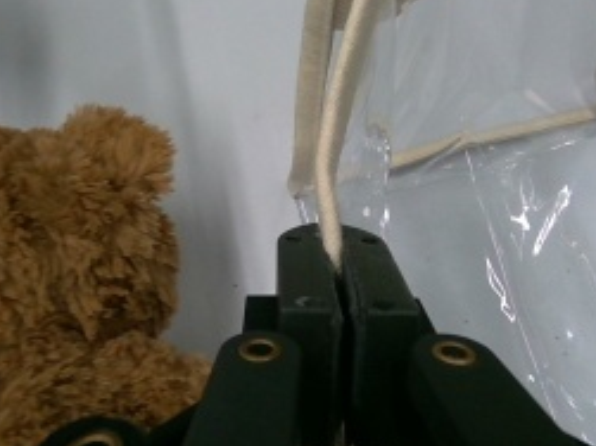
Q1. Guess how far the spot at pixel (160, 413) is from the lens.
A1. 18.3 centimetres

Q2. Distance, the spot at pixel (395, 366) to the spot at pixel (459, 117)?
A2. 28.2 centimetres

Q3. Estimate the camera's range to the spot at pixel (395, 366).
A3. 7.5 centimetres

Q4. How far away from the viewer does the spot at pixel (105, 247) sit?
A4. 19.8 centimetres

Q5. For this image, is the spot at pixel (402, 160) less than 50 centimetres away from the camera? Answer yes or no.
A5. Yes

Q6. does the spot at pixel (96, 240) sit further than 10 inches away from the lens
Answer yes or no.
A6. No

